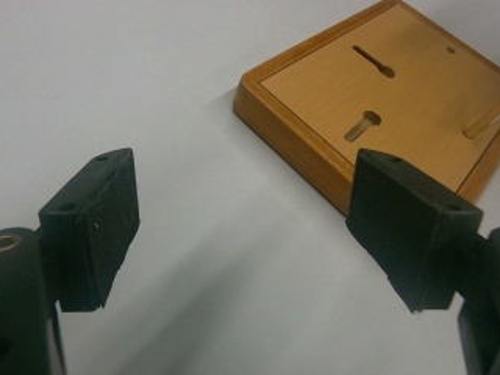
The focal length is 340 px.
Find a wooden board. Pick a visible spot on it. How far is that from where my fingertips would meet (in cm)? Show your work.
Where the fingertips would meet: at (238, 172), depth ~ 10.8 cm
Wooden board: at (307, 94), depth ~ 17.7 cm
Ahead = object depth - fingertip depth = 17.7 - 10.8 = 6.9 cm
Right of the fingertips ~ 3.9 cm
Down from the fingertips ~ -4.4 cm
Total distance = sqrt(ahead**2 + right**2 + down**2) = sqrt(6.9**2 + 3.9**2 + (-4.4)**2) = 9.1 cm
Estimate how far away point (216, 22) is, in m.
0.231
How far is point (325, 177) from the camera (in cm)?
16.3
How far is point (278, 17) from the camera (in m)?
0.250
